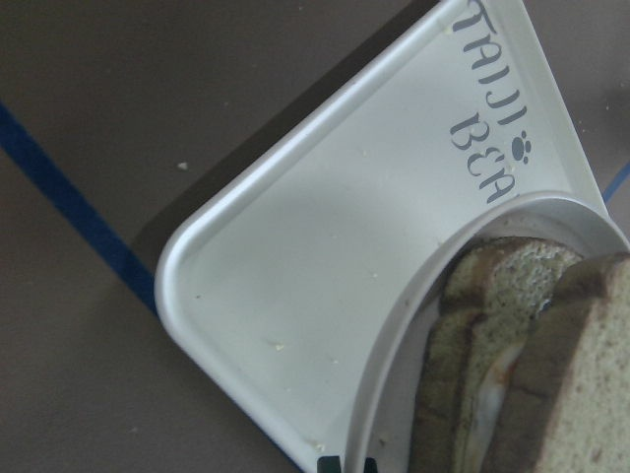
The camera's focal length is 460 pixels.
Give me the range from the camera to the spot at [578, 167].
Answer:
32.2cm
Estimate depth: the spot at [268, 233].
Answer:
20.4cm
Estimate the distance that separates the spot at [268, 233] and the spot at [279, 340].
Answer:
4.9cm
